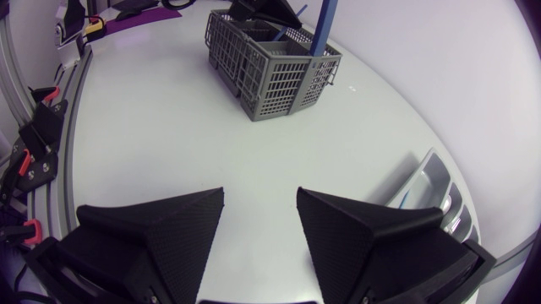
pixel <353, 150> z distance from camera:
30.9 centimeters
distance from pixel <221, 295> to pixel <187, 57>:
44.6 centimeters
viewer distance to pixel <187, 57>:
38.7 centimeters
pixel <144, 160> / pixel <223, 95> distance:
17.3 centimeters
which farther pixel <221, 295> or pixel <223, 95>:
pixel <223, 95>
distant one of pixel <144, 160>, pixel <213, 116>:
pixel <213, 116>
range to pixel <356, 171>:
28.2 centimeters
